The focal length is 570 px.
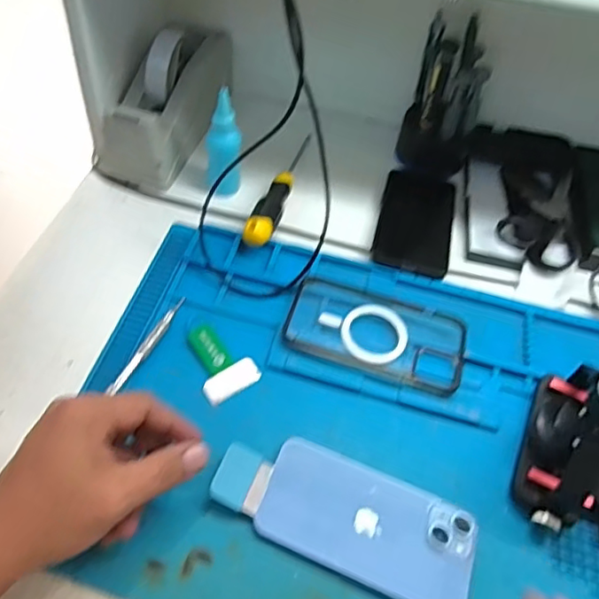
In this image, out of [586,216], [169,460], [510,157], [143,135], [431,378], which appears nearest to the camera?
[169,460]

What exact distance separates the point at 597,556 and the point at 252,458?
0.248 m

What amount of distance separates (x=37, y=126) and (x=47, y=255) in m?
1.658

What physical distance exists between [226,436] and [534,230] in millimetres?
369

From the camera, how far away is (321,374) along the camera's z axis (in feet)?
1.609

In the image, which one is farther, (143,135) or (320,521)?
(143,135)

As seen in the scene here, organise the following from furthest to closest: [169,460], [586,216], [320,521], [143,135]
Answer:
[586,216] > [143,135] > [320,521] > [169,460]

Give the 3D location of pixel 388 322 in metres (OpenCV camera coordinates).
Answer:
(0.078, 0.018, 0.521)

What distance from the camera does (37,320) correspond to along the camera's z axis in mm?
490

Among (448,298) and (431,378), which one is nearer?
(431,378)

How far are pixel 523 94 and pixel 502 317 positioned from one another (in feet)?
1.083

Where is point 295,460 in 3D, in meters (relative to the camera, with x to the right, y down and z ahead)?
(-0.004, 0.117, 0.444)

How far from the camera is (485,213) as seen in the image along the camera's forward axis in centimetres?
60.9

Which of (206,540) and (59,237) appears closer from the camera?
(206,540)

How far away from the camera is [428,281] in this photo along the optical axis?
1.829 feet

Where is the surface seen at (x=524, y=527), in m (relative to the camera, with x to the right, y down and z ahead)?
(0.157, 0.158, 0.439)

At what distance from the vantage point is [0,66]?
67.05 inches

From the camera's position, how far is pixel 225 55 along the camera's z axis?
0.668m

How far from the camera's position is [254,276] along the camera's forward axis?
547 mm

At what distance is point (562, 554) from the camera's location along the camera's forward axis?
43.5 cm

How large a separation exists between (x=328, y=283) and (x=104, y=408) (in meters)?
0.246

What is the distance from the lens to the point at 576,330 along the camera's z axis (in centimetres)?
53.6

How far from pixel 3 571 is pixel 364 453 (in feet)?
0.823
